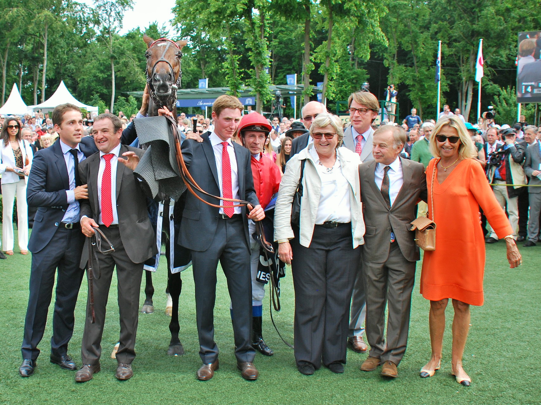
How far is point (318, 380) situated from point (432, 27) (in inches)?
1508

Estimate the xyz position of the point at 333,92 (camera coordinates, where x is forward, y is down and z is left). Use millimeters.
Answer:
(25750, -6160, -3546)

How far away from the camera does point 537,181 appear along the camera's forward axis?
8.77m

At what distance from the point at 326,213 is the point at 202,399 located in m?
1.65

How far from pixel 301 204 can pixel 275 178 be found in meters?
0.59

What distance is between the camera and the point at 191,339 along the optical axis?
14.6 ft

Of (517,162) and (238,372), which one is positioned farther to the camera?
(517,162)

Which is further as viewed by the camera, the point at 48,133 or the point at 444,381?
the point at 48,133

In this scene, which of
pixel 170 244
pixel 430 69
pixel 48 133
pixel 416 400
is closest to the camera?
pixel 416 400

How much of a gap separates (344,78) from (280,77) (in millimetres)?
12288

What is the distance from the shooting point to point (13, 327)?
4594mm

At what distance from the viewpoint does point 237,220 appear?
12.1 feet

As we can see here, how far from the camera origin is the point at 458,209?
11.5 feet

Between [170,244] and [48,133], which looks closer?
[170,244]

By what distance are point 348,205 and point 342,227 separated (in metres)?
0.19

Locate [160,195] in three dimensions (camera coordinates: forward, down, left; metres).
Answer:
(3.54, -0.05, 0.85)

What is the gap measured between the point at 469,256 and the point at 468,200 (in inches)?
16.9

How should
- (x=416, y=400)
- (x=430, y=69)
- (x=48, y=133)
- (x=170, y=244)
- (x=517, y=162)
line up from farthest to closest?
1. (x=430, y=69)
2. (x=48, y=133)
3. (x=517, y=162)
4. (x=170, y=244)
5. (x=416, y=400)

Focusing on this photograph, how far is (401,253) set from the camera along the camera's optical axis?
3650 millimetres

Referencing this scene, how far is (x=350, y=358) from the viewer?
407cm

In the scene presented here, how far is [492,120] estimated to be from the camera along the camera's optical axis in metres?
14.8

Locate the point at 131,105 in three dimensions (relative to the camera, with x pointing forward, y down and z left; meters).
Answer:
(38.53, -8.10, 11.65)

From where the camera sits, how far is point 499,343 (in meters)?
4.27
